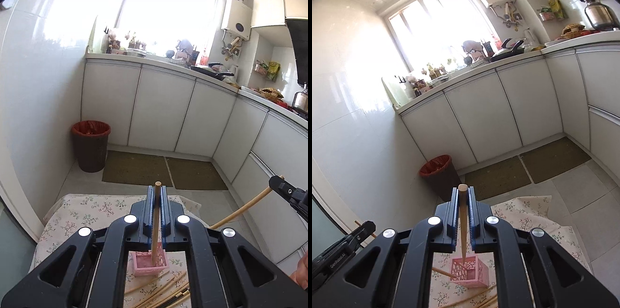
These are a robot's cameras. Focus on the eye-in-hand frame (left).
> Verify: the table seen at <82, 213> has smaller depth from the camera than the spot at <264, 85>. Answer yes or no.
yes
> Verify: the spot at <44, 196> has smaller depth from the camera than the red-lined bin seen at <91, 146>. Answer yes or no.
yes
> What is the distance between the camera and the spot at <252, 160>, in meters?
0.84 m
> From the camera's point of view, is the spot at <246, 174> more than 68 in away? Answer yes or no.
no
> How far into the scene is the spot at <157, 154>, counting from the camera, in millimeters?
1291 mm
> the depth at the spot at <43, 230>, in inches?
13 in
